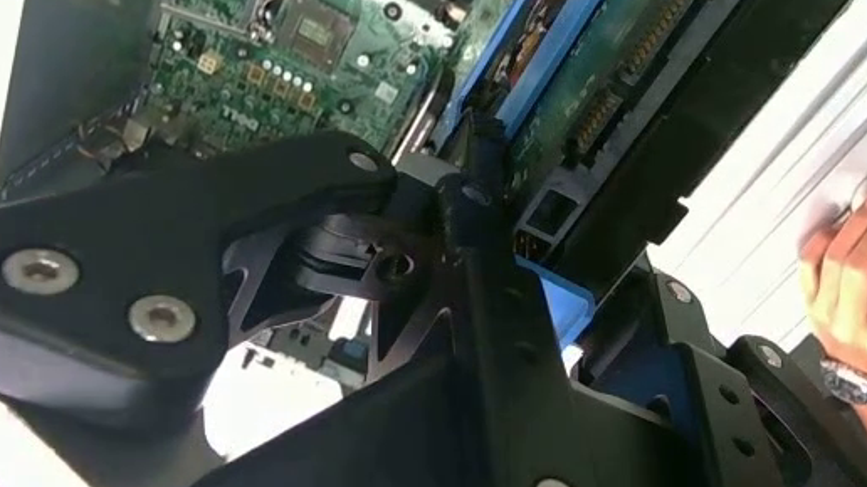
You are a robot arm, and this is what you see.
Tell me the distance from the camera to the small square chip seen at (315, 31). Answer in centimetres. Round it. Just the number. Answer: 43
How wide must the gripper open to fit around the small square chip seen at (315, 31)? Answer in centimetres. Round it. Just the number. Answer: 4
